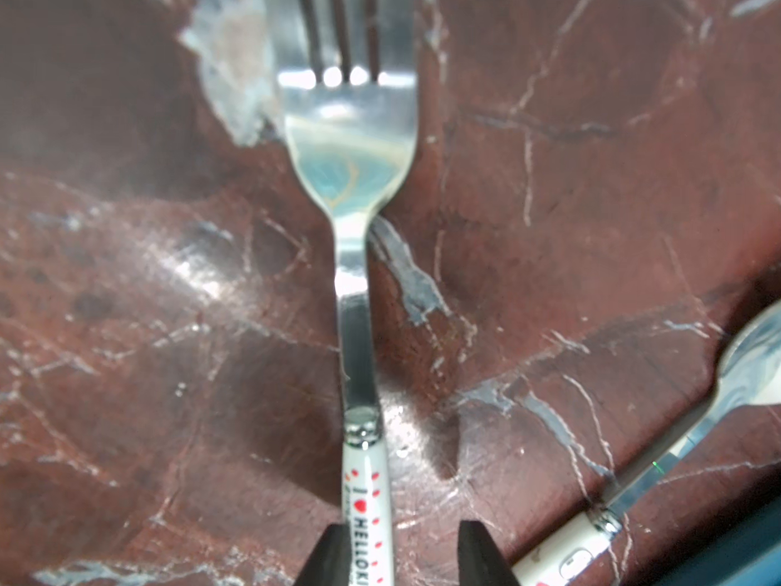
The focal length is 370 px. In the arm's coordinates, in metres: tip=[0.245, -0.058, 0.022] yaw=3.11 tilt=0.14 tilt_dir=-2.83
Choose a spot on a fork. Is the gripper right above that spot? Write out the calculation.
Fork: at (346, 87)
Where the gripper would land: (398, 500)
Offset right in the image ≈ -0.008 m
Offset up in the image ≈ 0.093 m
Image right, in the arm's axes = (cos(yaw), sin(yaw)) = (cos(3.11), sin(3.11)) = (-1.000, 0.032)
Image up, in the arm's axes = (-sin(yaw), cos(yaw)) = (-0.032, -1.000)
Move = offset right * image right + offset up * image up = -0.008 * (-1.000, 0.032) + 0.093 * (-0.032, -1.000) = (0.005, -0.093) m
Target = tip + move = (0.245, -0.058) + (0.005, -0.093) = (0.250, -0.151) m
Distance to move = sqrt(0.005^2 + (-0.093)^2) = 0.093 m
Lined up (within 0.02 m)? 0.093 >= 0.02, so no
